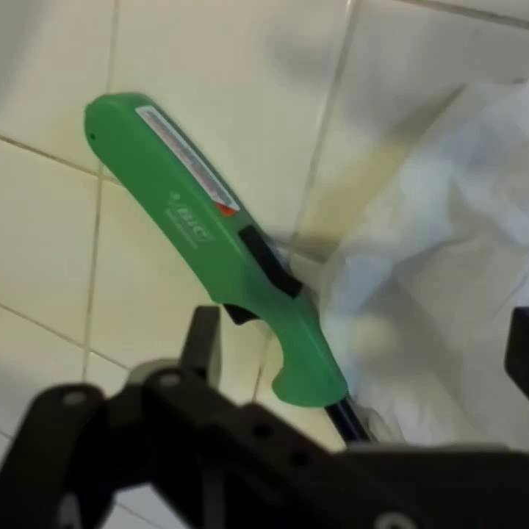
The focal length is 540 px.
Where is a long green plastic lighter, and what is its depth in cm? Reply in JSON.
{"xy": [147, 153], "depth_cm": 23.7}
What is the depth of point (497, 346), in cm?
20.5
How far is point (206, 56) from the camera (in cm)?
23.9
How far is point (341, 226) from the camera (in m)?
0.236
